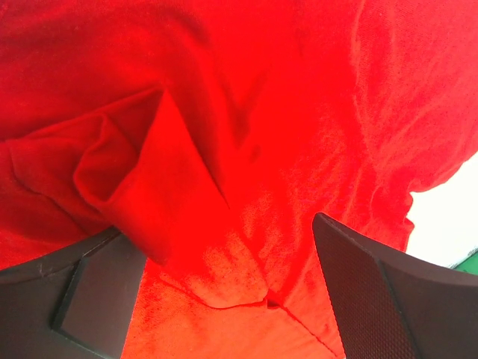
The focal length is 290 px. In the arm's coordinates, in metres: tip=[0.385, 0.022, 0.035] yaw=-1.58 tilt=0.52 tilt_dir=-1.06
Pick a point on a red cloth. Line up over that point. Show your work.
Red cloth: at (198, 126)
Spot straight below the gripper: (223, 208)
Error right in the image ~ -0.007 m
Error up in the image ~ 0.044 m
Image right, in the arm's axes = (cos(yaw), sin(yaw)) = (cos(-1.58), sin(-1.58)) = (-0.009, -1.000)
Image up, in the arm's axes = (-sin(yaw), cos(yaw)) = (1.000, -0.009)
Move = error right * image right + error up * image up = -0.007 * (-0.009, -1.000) + 0.044 * (1.000, -0.009) = (0.044, 0.007) m
Target = tip + move = (0.385, 0.022) + (0.044, 0.007) = (0.429, 0.029) m
Distance to move = sqrt(0.044**2 + 0.007**2) = 0.045 m
Already lined up (within 0.02 m)? 0.045 >= 0.02, so no
